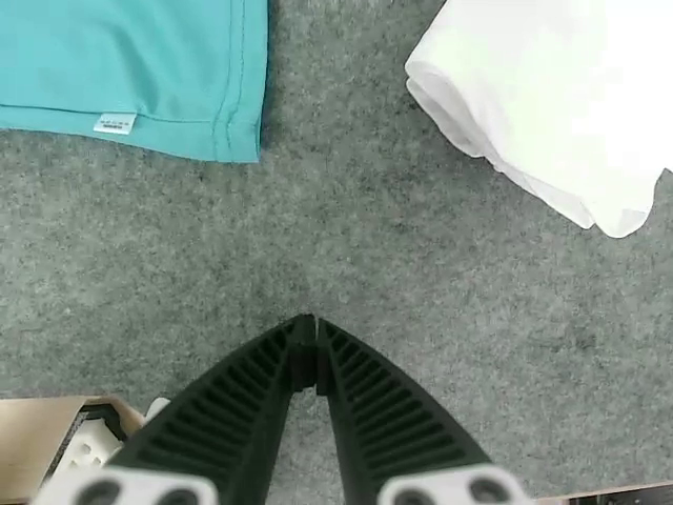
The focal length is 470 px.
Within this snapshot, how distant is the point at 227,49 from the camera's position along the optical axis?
21.6 centimetres

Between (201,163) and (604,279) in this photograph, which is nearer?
(201,163)

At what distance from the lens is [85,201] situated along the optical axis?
0.223 meters

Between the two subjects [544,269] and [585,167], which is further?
[544,269]

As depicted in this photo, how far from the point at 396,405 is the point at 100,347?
185 mm

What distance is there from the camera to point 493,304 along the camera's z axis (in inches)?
10.62

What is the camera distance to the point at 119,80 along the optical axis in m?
0.204

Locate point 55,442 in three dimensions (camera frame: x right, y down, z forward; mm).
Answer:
(-150, 98, 244)

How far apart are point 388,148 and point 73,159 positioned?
0.493 feet

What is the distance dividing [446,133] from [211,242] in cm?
13.2

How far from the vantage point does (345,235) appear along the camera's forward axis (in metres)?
0.248

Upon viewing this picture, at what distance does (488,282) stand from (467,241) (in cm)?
2.7

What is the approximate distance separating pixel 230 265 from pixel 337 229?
0.057m

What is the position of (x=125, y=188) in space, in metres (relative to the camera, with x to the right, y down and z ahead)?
(-0.104, -0.030, 0.225)

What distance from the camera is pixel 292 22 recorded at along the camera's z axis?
0.226 m

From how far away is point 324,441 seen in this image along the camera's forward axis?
10.20 inches

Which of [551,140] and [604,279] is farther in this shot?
[604,279]

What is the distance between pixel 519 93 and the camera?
8.54 inches

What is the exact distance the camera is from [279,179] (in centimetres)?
23.7

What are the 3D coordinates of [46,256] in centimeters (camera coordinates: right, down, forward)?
(-14.0, 0.2, 22.3)
